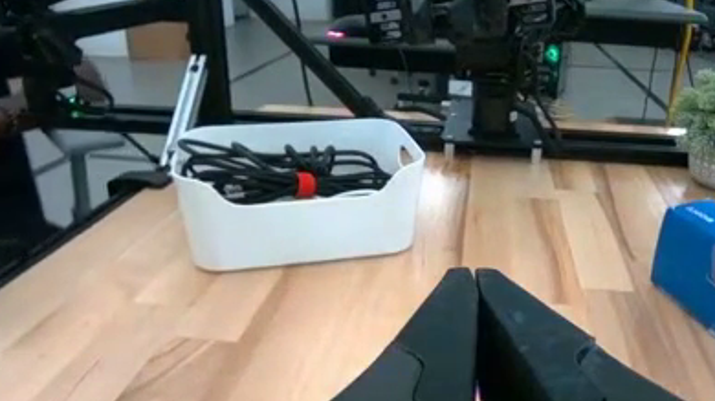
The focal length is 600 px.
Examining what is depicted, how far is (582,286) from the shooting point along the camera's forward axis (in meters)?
0.442

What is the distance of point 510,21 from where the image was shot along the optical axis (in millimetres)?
630

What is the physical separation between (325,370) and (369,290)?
0.304ft

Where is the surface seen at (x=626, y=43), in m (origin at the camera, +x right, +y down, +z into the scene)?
(0.507, -0.297, 1.057)

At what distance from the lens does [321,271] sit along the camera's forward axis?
47.9 cm

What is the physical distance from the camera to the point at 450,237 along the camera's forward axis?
524 millimetres

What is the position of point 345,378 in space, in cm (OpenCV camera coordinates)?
(-0.6, 10.8, 36.6)

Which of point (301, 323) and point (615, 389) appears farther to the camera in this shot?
point (301, 323)

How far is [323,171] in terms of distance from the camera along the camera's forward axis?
1.726ft

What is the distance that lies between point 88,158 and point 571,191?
2.084 ft

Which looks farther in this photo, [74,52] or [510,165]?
[74,52]

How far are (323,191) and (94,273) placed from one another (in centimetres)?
19.0

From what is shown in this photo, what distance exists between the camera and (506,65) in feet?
2.234

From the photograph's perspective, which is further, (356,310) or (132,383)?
(356,310)

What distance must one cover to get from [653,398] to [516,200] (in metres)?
0.551

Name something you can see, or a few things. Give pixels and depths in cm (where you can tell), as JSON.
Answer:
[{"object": "table", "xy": [556, 240], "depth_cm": 51.2}, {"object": "red tie", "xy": [305, 184]}]

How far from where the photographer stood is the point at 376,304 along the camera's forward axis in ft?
1.424

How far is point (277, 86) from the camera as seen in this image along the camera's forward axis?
352.3cm
